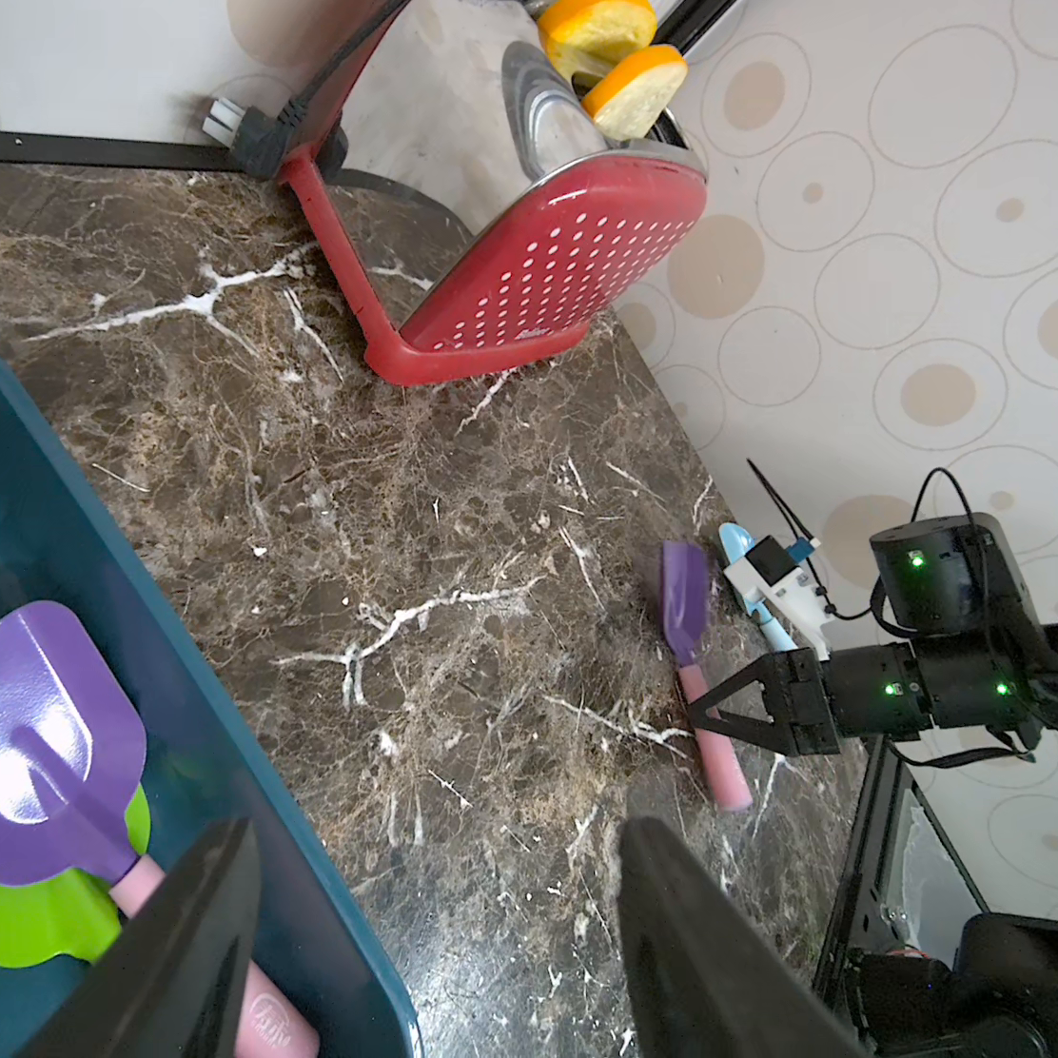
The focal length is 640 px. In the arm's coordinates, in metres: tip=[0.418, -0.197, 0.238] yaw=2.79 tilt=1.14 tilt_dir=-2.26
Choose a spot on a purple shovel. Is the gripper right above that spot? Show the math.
Purple shovel: pixel (14, 731)
Spot straight below the gripper: (111, 888)
Error right in the image ≈ -0.048 m
Error up in the image ≈ 0.046 m
Image right, in the arm's axes = (cos(yaw), sin(yaw)) = (cos(2.79), sin(2.79)) = (-0.939, 0.344)
Image up, in the arm's axes = (-sin(yaw), cos(yaw)) = (-0.344, -0.939)
Move = error right × image right + error up × image up = -0.048 × (-0.939, 0.344) + 0.046 × (-0.344, -0.939) = (0.029, -0.060) m
Target = tip + move = (0.418, -0.197) + (0.029, -0.060) = (0.447, -0.257) m
Distance to move = √(0.029² + (-0.060)²) = 0.067 m
Lined up (within 0.02 m)? 0.067 ≥ 0.02, so no
